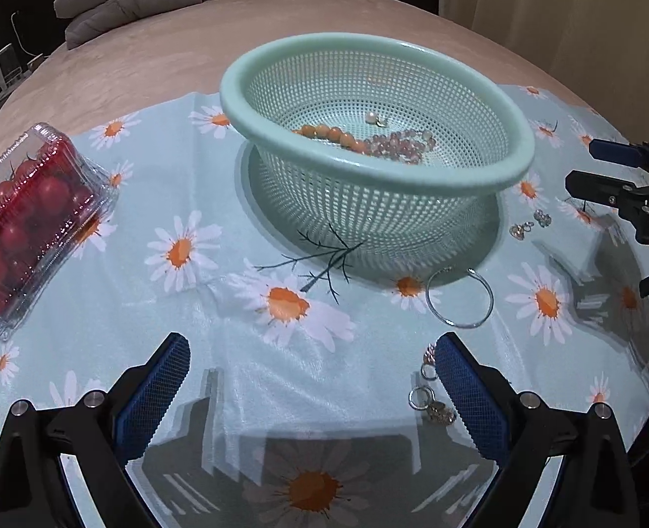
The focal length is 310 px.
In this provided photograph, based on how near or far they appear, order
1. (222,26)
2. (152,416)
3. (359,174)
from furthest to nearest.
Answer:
1. (222,26)
2. (359,174)
3. (152,416)

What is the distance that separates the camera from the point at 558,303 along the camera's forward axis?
0.559ft

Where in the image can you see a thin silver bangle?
(460,297)

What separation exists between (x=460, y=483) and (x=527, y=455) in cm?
9.9

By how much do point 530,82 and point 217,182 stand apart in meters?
0.574

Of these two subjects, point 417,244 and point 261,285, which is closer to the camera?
point 261,285

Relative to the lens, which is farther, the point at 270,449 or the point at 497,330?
the point at 497,330

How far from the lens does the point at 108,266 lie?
169mm

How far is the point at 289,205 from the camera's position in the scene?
19.8cm

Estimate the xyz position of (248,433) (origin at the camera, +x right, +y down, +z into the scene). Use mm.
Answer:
(-35, 79, 124)

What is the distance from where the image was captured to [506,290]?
175 millimetres

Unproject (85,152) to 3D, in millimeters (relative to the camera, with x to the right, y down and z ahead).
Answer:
(-248, -114, 230)

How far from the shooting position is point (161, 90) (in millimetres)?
292

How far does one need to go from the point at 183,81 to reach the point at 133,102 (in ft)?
0.227

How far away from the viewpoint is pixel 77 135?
24.7 centimetres

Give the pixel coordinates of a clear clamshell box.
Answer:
(29, 224)

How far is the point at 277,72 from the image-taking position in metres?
0.205

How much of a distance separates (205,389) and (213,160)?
16.7 cm

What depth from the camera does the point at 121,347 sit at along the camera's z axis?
13.9 centimetres
